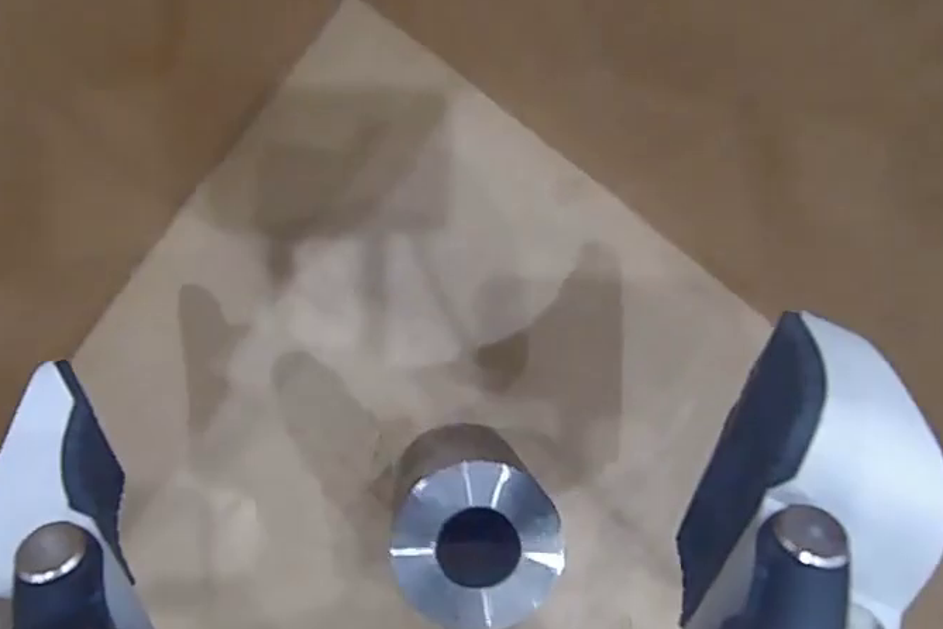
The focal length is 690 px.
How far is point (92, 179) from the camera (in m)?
0.146
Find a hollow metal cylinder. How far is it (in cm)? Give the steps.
Position in the image: (475, 533)
Opposite edges: (392, 530), (560, 530)
Size in the image = 560 − 392 = 168 px
Actual size ≈ 3.6 cm
Depth = focal length × actual size ÷ size in the image = 690 × 3.6 ÷ 168 = 14.8 cm
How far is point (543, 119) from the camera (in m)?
0.186
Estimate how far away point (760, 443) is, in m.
0.090
